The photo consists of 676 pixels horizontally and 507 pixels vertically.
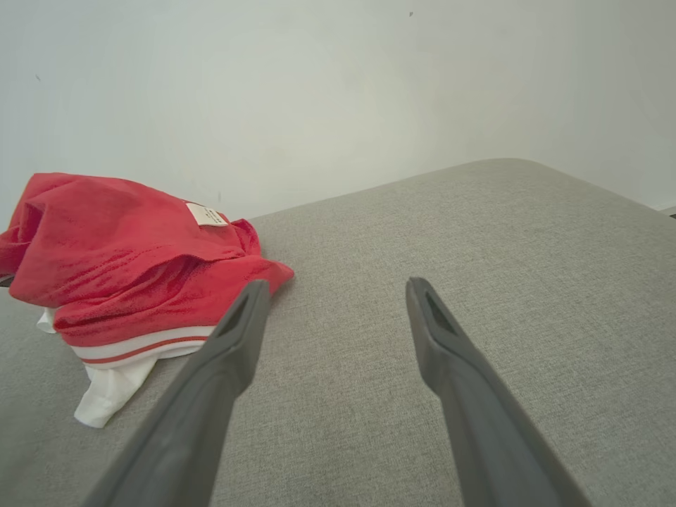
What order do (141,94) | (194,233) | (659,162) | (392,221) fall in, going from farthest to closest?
1. (659,162)
2. (141,94)
3. (392,221)
4. (194,233)

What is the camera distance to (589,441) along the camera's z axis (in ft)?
0.48

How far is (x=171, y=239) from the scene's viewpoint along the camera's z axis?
242mm

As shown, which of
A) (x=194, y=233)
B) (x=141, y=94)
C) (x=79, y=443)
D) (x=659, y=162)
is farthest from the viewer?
(x=659, y=162)

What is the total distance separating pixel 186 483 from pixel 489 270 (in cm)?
24.9

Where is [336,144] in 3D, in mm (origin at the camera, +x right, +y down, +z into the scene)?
(-1, -189, 614)

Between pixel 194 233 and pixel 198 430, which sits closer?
pixel 198 430

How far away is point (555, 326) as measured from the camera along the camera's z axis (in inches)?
7.97

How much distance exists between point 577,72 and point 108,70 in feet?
2.50

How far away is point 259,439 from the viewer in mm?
184

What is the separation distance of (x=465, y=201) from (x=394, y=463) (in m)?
0.29

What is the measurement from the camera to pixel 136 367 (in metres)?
0.23

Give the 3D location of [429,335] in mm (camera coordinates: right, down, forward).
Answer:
(23, 21, 84)

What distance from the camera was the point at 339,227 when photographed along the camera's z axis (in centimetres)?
37.2

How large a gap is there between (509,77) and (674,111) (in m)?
0.36

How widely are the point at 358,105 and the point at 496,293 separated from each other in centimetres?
45.6

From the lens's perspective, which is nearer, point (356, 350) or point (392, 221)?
point (356, 350)

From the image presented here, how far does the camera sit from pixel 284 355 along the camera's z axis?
0.23 m

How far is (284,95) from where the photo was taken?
57.7cm

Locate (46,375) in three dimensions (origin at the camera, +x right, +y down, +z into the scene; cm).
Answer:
(-22.7, 9.5, 26.2)

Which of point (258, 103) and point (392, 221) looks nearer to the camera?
point (392, 221)

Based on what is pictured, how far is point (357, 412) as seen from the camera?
18.5 centimetres

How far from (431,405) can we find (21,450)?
10.25 inches
